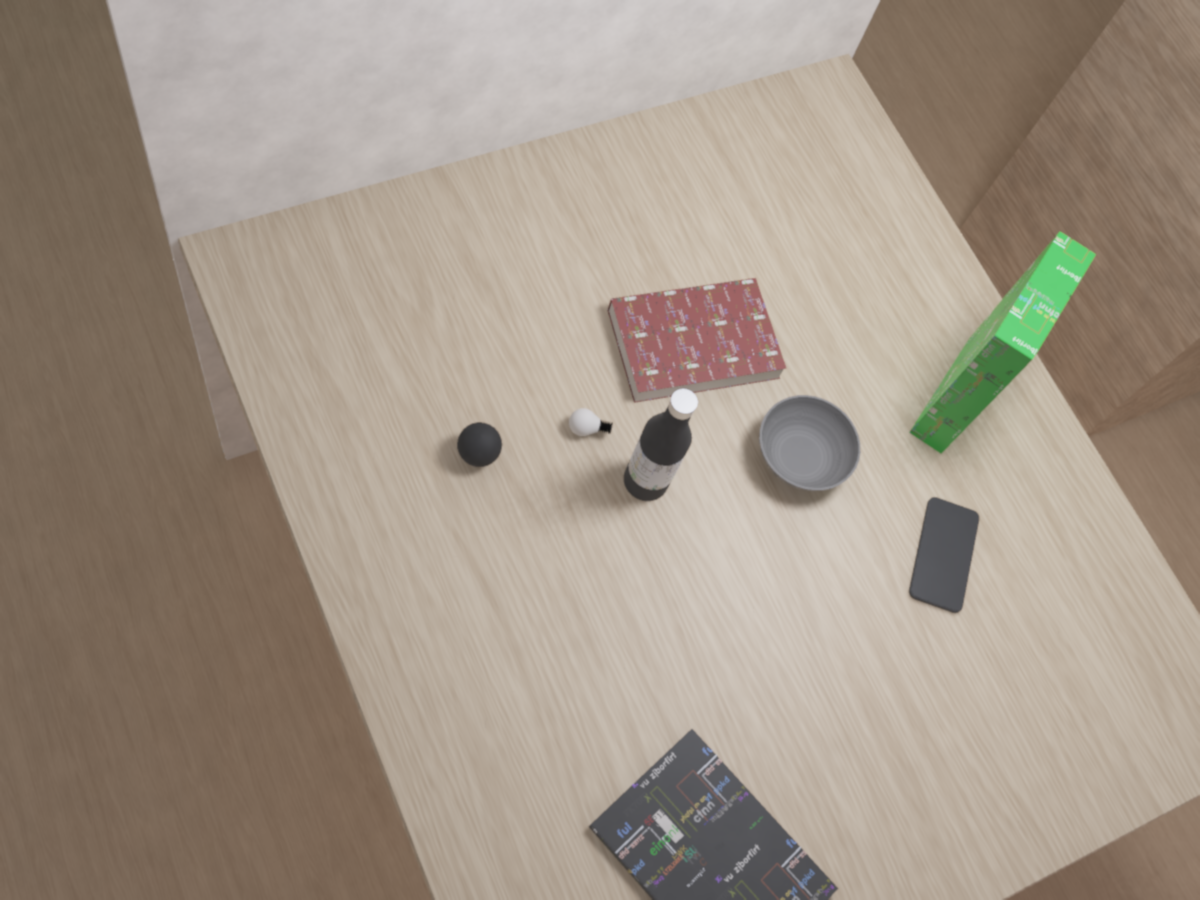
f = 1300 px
For this image, determine the depth of the bottle at 661,449. Tell me briefly.
The bottle at 661,449 sits about 1.53 metres away.
distance camera the bulb at 588,423
Tell me briefly.
Roughly 1.66 metres.
Find the depth of the bowl at 809,443. Tell me briefly.
It's 1.73 metres away.
depth of the surface at 1187,203
Tell me briefly.
2.19 metres or so.
Depth of the surface at 281,479 from the viewer? Tell me briefly.
It's 1.60 metres away.
